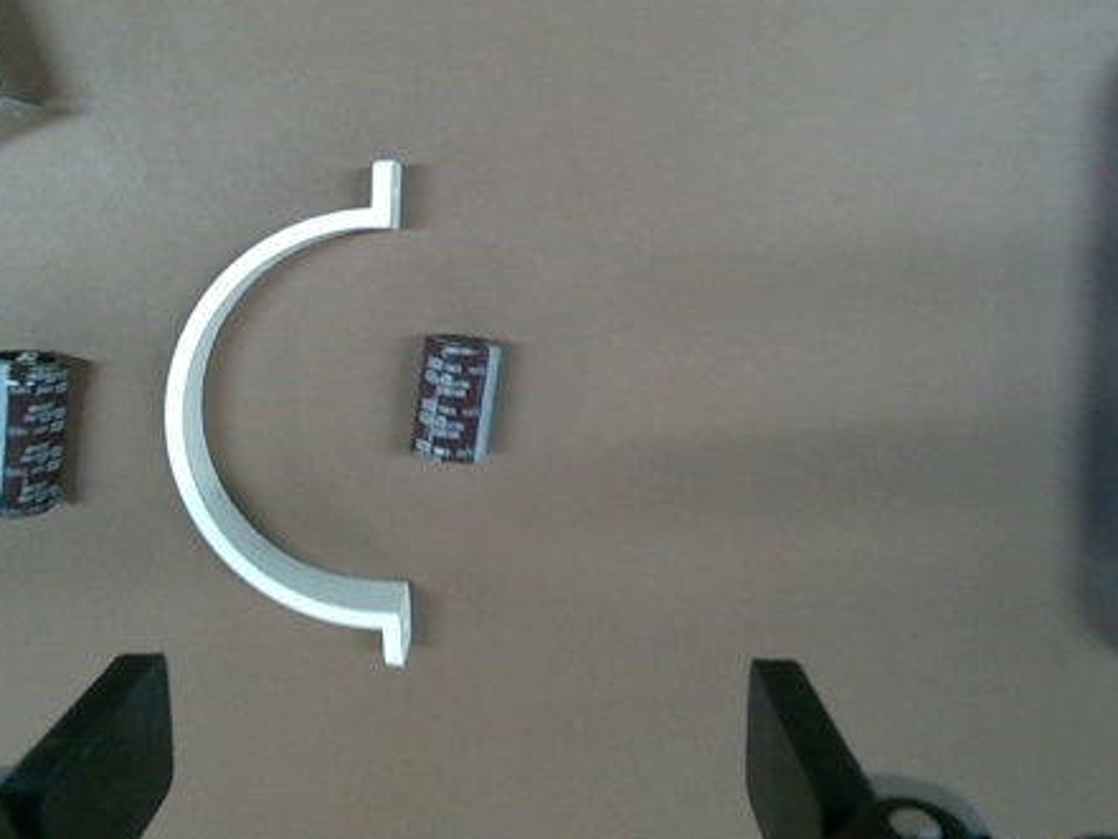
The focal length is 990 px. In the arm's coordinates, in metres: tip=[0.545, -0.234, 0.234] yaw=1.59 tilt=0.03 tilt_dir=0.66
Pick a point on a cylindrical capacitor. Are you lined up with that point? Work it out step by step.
Cylindrical capacitor: at (24, 381)
Going straight down, the gripper lands at: (484, 438)
Gap right in the picture ≈ -0.175 m
Gap up in the picture ≈ 0.026 m
Picture right, in the arm's axes = (cos(yaw), sin(yaw)) = (cos(1.59), sin(1.59)) = (-0.019, 1.000)
Picture up, in the arm's axes = (-sin(yaw), cos(yaw)) = (-1.000, -0.019)
Move = gap right × picture right + gap up × picture up = -0.175 × (-0.019, 1.000) + 0.026 × (-1.000, -0.019) = (-0.023, -0.175) m
Goal = tip + move = (0.545, -0.234) + (-0.023, -0.175) = (0.522, -0.409) m
Length of the move = √((-0.023)² + (-0.175)²) = 0.177 m
Lined up (within 0.02 m)? 0.177 ≥ 0.02, so no
